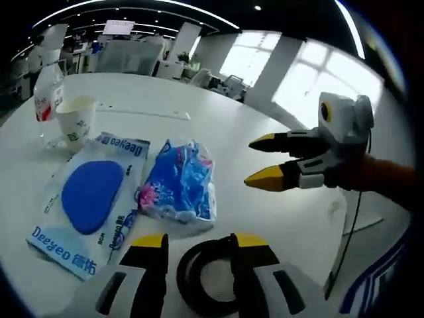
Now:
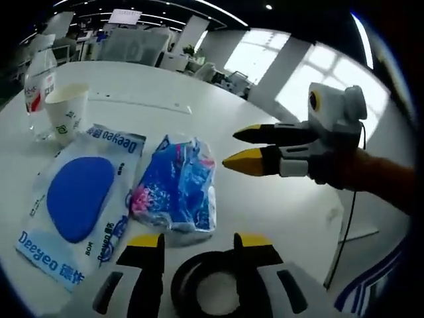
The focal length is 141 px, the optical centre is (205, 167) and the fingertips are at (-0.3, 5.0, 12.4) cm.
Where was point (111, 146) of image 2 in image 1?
[119, 151]
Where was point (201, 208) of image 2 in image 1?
[201, 201]
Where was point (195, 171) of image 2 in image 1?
[195, 170]
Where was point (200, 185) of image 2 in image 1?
[200, 180]
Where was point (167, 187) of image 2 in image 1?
[170, 184]
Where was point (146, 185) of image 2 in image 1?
[152, 183]
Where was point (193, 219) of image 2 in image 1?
[195, 210]
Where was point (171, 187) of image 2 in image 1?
[174, 184]
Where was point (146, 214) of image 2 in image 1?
[153, 207]
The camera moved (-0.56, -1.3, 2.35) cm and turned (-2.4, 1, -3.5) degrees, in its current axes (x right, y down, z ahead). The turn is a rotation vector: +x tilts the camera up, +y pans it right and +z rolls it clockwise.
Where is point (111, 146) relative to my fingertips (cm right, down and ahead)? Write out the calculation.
In image 1: (119, 151)
Lens distortion: too large to triangulate
Depth by eye ≈ 16.9 cm
Right of the camera ≈ -13.6 cm
Down from the camera ≈ -3.0 cm
From the fingertips = (right, down, depth) - fingertips = (-13.6, -3.0, 16.9) - (-0.3, 5.0, 12.4) = (-13.3, -8.0, 4.5) cm
Would the fingertips close on that exact spot? no
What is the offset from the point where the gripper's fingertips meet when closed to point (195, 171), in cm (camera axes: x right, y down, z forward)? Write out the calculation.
In image 1: (195, 170)
Lens distortion: small
With the camera's turn undone = (195, 170) rotated by (2.4, -1, 3.5) degrees = (193, 163)
Shift in y = 163 - 171 = -8 px, too small to triangulate
Depth by eye ≈ 18.0 cm
Right of the camera ≈ -1.4 cm
Down from the camera ≈ 0.6 cm
From the fingertips = (right, down, depth) - fingertips = (-1.4, 0.6, 18.0) - (-0.3, 5.0, 12.4) = (-1.1, -4.4, 5.6) cm
Would the fingertips close on that exact spot? no
